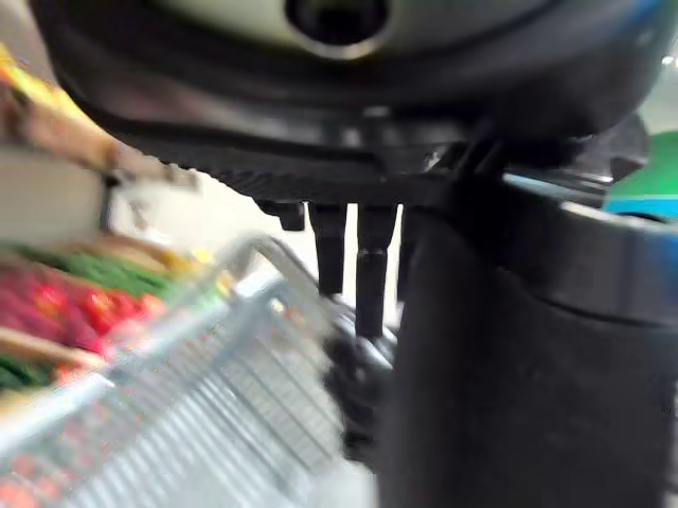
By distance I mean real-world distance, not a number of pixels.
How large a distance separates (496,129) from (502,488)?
3.01 inches

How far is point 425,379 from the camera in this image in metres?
0.087

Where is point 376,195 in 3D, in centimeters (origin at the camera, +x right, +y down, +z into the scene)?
(0.6, -1.9, 7.7)

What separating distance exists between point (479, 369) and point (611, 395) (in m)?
0.025

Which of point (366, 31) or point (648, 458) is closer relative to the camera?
point (366, 31)

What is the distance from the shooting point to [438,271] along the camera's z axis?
3.01 inches

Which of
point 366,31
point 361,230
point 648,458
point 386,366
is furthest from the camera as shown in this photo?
point 386,366

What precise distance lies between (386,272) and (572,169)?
0.061 meters

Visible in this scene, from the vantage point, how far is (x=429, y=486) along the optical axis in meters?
0.084

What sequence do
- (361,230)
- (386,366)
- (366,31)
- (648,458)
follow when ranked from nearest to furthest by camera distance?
1. (366,31)
2. (648,458)
3. (361,230)
4. (386,366)

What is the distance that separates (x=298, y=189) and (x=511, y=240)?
49 millimetres

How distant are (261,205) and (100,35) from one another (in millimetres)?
54

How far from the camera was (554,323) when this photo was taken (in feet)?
0.218

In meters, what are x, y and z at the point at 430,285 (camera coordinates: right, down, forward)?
(0.020, 0.003, 0.079)

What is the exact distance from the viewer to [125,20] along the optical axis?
40 millimetres

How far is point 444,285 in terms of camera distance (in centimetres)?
7.6

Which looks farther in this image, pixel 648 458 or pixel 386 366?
pixel 386 366

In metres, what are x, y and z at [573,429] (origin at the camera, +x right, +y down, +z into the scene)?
(0.046, 0.033, 0.066)

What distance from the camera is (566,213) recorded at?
6.6cm

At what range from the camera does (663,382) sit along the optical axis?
0.198 feet

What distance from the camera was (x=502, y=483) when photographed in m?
0.072

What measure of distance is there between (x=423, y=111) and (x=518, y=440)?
0.233ft
